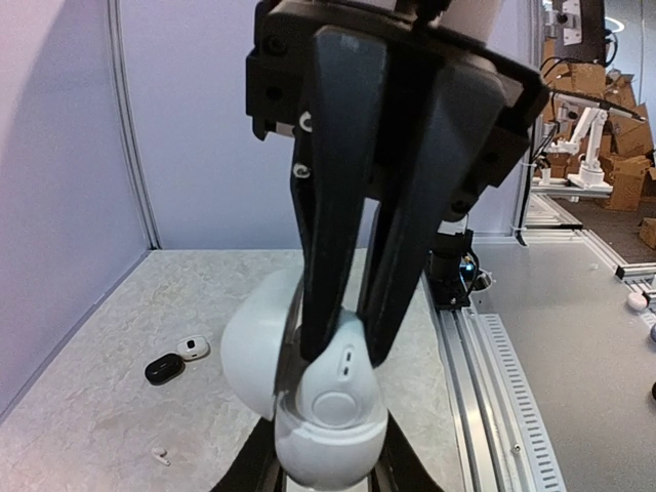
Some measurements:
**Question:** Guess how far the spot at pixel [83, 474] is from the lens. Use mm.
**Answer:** Estimated at 316 millimeters.

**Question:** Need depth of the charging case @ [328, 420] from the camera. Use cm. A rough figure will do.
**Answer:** Around 6 centimeters.

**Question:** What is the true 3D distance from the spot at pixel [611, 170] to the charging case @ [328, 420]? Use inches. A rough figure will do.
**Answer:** I get 164 inches.

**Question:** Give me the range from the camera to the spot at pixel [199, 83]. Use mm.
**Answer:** That's 754 millimeters.

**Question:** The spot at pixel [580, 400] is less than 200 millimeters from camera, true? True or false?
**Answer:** False

